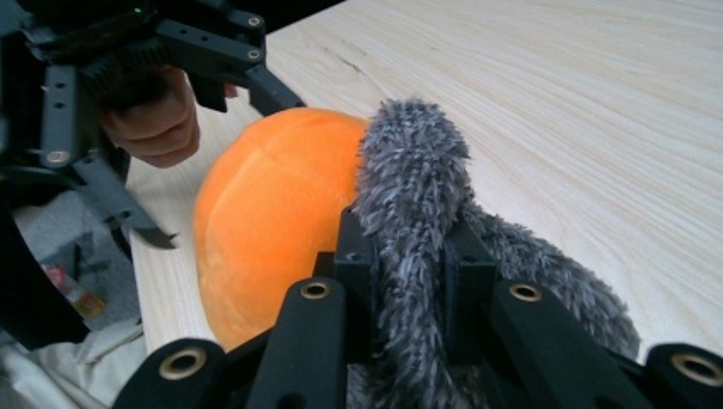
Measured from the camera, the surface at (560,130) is 28.0 cm away.
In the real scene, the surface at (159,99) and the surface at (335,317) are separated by 17.8 cm, point to point.
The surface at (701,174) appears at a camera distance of 22.9 cm.
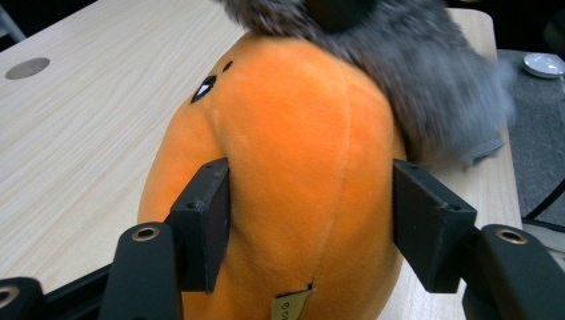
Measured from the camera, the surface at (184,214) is 6.4 cm away.
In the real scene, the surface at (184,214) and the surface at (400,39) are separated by 9.9 cm, point to point.
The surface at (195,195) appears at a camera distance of 7.0 cm.
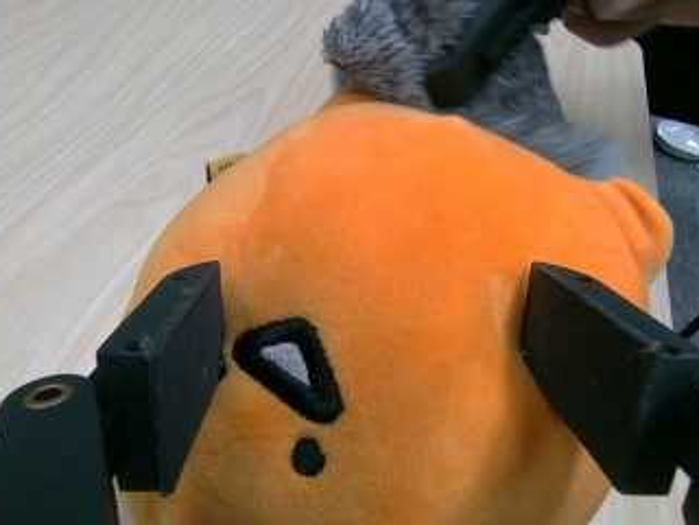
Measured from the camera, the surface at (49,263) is 19.7 cm away.
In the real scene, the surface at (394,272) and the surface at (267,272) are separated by 2.7 cm, point to point.
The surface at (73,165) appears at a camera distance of 23.6 cm.
